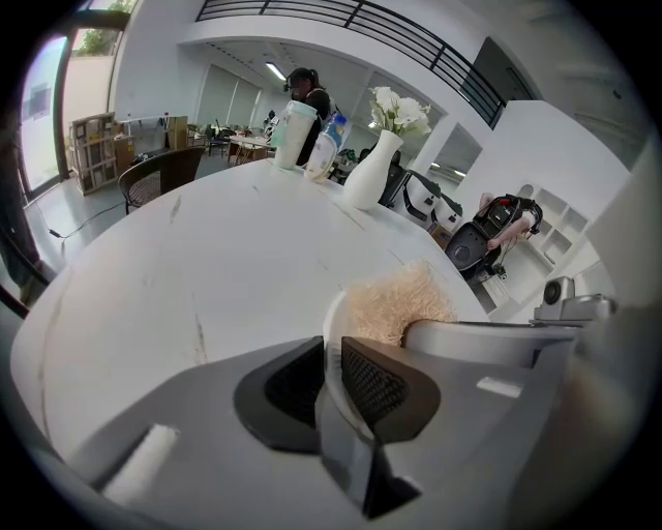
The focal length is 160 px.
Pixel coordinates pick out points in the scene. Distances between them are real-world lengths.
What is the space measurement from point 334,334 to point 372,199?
362 millimetres

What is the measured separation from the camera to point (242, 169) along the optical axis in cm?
30.5

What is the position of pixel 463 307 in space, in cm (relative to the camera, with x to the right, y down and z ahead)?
(28.1, 9.8, 26.3)

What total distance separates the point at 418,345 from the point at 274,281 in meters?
0.120

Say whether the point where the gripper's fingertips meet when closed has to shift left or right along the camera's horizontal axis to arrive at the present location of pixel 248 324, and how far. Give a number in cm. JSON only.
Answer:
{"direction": "left", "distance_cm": 6.6}

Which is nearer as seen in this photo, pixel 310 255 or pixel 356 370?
pixel 356 370

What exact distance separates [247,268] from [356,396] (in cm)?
13.4

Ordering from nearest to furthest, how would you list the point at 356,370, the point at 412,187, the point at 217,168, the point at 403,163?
the point at 356,370, the point at 412,187, the point at 217,168, the point at 403,163

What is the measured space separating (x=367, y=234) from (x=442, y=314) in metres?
0.241

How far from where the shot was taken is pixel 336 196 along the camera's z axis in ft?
1.339

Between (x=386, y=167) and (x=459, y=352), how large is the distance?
1.342 ft

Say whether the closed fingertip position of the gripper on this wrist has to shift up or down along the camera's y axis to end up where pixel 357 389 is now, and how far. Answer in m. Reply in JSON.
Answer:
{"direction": "down", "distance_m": 0.029}

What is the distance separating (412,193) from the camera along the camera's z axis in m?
1.808

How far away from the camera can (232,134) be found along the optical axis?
307.5 centimetres

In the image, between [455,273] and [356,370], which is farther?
[455,273]

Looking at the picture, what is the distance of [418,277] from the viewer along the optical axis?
0.269ft

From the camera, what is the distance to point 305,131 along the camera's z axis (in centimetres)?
36.8

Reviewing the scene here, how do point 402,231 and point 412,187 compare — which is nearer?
point 402,231

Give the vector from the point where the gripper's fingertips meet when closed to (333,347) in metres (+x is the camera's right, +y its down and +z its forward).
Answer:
(-0.005, 0.014, 0.003)

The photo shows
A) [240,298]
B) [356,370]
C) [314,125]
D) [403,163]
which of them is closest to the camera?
[356,370]

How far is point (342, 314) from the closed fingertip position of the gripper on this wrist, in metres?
0.027

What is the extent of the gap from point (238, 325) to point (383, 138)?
1.442 ft

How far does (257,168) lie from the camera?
34.2 centimetres

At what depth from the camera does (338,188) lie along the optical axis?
1.561ft

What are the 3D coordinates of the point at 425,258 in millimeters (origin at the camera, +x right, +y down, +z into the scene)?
(241, -9, 358)

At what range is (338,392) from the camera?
96mm

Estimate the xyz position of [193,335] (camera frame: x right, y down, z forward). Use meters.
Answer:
(-0.088, 0.048, 0.076)
